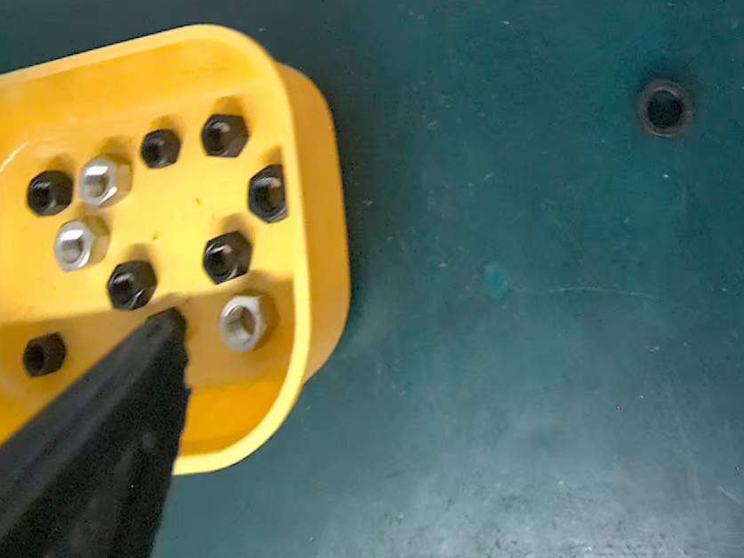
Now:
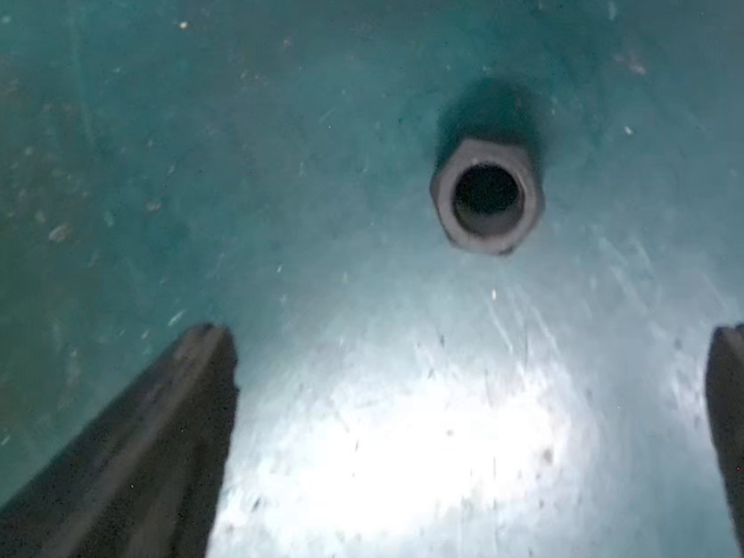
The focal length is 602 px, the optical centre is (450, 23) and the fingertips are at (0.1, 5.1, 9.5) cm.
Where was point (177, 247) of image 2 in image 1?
[493, 138]
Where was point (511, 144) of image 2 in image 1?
[679, 83]
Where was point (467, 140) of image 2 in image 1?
[654, 79]
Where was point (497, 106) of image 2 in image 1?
[670, 71]
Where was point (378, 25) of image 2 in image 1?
[606, 26]
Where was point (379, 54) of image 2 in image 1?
[606, 40]
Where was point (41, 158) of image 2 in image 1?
[428, 86]
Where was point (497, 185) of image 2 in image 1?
[671, 102]
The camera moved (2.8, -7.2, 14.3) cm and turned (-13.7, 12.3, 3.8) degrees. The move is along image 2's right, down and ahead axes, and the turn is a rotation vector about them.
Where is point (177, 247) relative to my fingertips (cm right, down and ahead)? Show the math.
In image 1: (493, 138)
Lens distortion: small
Without the rotation = (493, 138) rotated by (13.7, -12.3, -3.8) degrees = (366, -6)
Parallax in y = -6 - 247 = -253 px
Pixels from centre = -6 - 23 = -29 px
Depth = (focal length * move down - pixels from centre * move ahead) / parallax = (602 * (-7.2) - (-29) * 14.3) / (-253) = (-4334.4 - (-414.7)) / (-253) = -3919.7 / (-253) = 15.5 cm
Right of the camera ~ -7.1 cm
Down from the camera ~ 5.4 cm
Offset = (right, down, depth) - fingertips = (-7.1, 5.4, 15.5) - (0.1, 5.1, 9.5) = (-7.2, 0.3, 6.0) cm
Is that point where the fingertips would close? no
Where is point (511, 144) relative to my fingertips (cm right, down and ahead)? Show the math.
In image 1: (679, 83)
Lens distortion: small
Without the rotation = (679, 83) rotated by (13.7, -12.3, -3.8) degrees = (540, -72)
Parallax in y = -72 - 144 = -216 px
Pixels from centre = -72 - 23 = -95 px
Depth = (focal length * move down - pixels from centre * move ahead) / parallax = (602 * (-7.2) - (-95) * 14.3) / (-216) = (-4334.4 - (-1358.5)) / (-216) = -2975.9 / (-216) = 13.8 cm
Right of the camera ~ 1.4 cm
Down from the camera ~ 2.6 cm
Offset = (right, down, depth) - fingertips = (1.4, 2.6, 13.8) - (0.1, 5.1, 9.5) = (1.3, -2.5, 4.3) cm
Is that point where the fingertips would close? no
